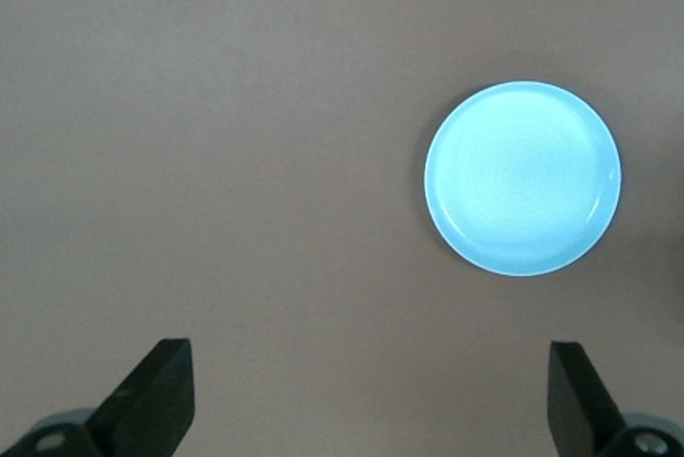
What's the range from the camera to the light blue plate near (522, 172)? ~23.1 in
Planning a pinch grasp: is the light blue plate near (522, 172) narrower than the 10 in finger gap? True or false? true
